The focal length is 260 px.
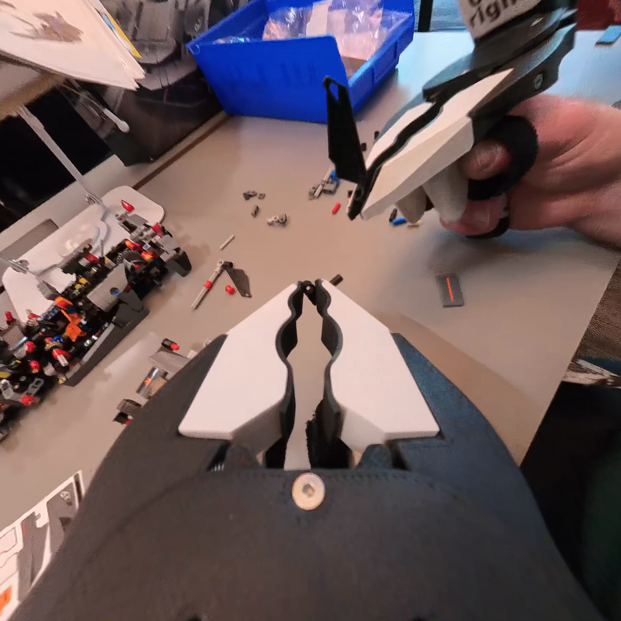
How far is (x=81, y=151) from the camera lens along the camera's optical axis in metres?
0.90

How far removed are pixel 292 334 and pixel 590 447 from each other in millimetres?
202

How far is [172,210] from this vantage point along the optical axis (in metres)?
0.38

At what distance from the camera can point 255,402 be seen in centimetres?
7.0

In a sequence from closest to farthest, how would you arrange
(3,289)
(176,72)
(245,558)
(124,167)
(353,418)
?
(245,558) → (353,418) → (3,289) → (176,72) → (124,167)

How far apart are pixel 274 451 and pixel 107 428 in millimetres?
160

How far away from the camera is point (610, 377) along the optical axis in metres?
0.20

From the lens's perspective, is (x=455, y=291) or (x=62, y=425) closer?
(x=455, y=291)

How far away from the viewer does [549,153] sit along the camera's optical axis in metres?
0.16

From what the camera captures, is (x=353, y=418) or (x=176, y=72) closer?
(x=353, y=418)

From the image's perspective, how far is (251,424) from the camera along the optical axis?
0.213 feet

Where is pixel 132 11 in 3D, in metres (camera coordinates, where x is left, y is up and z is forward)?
(0.255, 0.429, 0.373)

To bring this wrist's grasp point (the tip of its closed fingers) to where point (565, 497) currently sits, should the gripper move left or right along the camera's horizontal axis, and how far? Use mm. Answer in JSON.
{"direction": "right", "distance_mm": 150}

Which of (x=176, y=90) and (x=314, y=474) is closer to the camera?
(x=314, y=474)

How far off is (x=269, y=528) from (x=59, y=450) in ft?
0.98

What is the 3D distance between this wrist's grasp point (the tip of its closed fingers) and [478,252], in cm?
18.1

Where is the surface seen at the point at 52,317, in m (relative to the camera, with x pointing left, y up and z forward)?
(0.267, -0.007, 0.269)

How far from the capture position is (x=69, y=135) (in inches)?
33.65

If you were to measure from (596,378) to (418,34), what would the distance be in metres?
0.64

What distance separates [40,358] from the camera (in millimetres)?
257

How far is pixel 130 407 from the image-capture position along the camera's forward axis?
20.7cm

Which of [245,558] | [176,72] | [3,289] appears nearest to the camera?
[245,558]

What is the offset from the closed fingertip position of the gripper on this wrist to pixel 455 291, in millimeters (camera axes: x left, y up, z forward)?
(-124, 1, 71)

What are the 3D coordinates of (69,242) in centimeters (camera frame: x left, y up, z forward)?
(34.8, 9.8, 37.6)

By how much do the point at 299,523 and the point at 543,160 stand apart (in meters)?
0.23

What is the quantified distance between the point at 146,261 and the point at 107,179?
0.996 feet

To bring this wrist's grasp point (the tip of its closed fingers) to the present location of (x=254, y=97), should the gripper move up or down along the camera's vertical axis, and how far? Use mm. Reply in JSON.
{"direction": "up", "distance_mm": 337}
